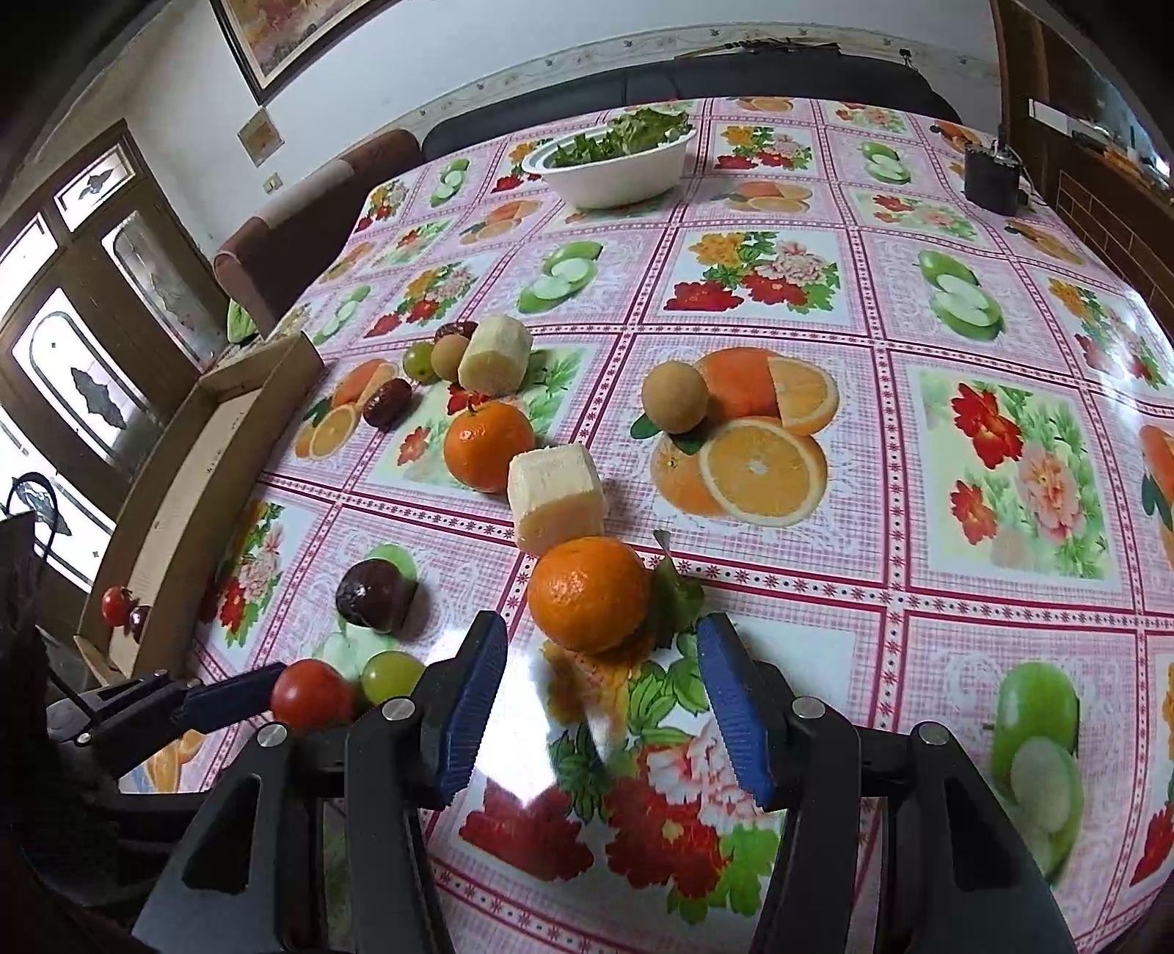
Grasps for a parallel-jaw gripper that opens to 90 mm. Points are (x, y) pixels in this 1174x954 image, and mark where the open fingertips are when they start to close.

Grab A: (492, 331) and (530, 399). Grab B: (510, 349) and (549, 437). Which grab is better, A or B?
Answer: A

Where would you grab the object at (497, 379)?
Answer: [[470, 408], [532, 329]]

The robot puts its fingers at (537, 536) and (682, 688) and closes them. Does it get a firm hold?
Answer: No

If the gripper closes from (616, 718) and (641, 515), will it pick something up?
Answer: Yes

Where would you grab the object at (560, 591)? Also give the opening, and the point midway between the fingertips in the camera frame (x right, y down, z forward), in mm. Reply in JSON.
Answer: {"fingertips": [[528, 665], [672, 550]], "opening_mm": 56, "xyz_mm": [1, 31, 134]}

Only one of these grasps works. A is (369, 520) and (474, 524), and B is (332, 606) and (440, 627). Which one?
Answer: B

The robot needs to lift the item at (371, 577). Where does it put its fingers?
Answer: [[370, 652], [404, 555]]

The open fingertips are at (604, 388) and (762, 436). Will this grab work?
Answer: Yes

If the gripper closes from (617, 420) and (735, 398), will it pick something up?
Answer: Yes

